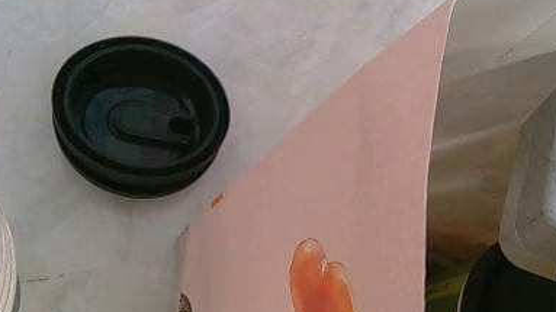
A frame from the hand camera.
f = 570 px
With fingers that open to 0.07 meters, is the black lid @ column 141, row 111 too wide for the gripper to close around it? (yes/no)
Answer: Yes.
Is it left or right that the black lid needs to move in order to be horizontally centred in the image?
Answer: right
